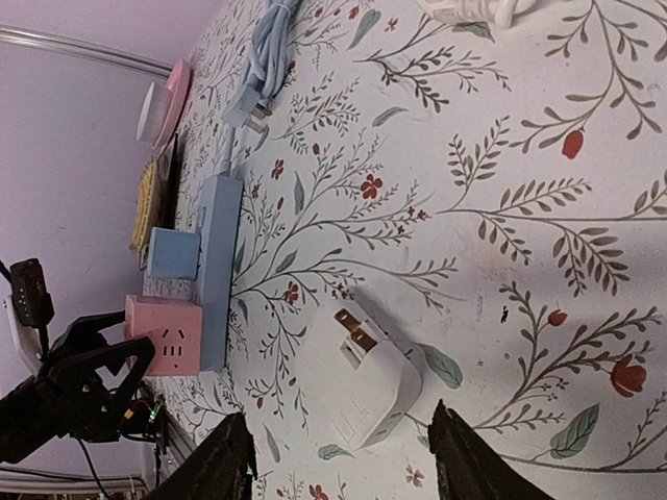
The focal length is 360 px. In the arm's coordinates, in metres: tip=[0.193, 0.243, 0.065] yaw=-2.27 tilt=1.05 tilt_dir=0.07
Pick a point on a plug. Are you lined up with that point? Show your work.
Plug: pixel (244, 108)
Where the gripper would land if lowered straight down: (450, 397)
Offset right in the image: about -0.153 m
Offset up in the image: about 0.208 m
Image right, in the arm's axes = (cos(yaw), sin(yaw)) = (cos(-2.27), sin(-2.27)) = (-0.644, -0.765)
Image up, in the arm's axes = (-sin(yaw), cos(yaw)) = (0.765, -0.644)
Move = offset right * image right + offset up * image up = -0.153 * (-0.644, -0.765) + 0.208 * (0.765, -0.644) = (0.258, -0.017) m
New position = tip + move = (0.193, 0.243) + (0.258, -0.017) = (0.451, 0.226) m
Length of the move = sqrt(0.258^2 + (-0.017)^2) = 0.259 m
Lined up (within 0.02 m)? 0.259 >= 0.02, so no
